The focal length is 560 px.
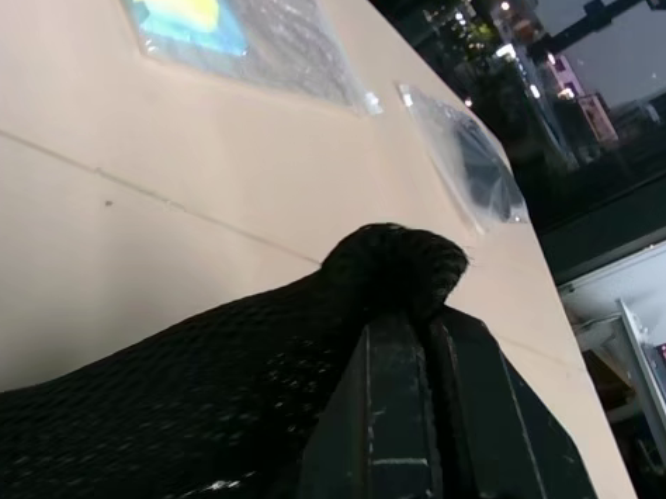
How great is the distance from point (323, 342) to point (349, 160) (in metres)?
0.307

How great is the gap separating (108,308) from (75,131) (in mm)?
73

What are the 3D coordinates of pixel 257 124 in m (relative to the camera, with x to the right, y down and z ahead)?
(-0.042, -0.071, 0.323)

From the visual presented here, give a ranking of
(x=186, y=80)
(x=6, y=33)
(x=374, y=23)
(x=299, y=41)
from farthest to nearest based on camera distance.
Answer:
1. (x=374, y=23)
2. (x=299, y=41)
3. (x=186, y=80)
4. (x=6, y=33)

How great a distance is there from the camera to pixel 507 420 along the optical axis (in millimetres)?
63

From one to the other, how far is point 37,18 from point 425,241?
212 millimetres

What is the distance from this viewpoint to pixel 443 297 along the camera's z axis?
0.087 metres

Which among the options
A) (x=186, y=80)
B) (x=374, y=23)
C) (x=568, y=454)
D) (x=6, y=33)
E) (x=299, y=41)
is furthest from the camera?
(x=374, y=23)

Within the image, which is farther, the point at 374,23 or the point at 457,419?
the point at 374,23

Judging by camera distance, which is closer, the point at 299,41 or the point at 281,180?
the point at 281,180

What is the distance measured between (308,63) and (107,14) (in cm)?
16.5

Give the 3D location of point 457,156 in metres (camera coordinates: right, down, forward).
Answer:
(0.136, -0.101, 0.606)

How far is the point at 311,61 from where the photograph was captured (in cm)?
40.9

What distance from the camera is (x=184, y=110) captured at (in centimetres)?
27.6

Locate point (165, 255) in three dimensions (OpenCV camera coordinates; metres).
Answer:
(-0.066, 0.002, 0.225)

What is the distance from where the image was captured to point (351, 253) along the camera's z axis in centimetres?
9.3

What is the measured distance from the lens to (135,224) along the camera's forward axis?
0.724 ft

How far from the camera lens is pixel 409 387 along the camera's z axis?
0.067m

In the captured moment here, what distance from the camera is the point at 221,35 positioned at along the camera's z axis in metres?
0.307

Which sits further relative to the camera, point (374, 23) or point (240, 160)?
point (374, 23)

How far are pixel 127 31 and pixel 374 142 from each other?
221 millimetres

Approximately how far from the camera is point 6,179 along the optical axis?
188 mm

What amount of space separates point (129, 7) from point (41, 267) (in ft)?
0.496
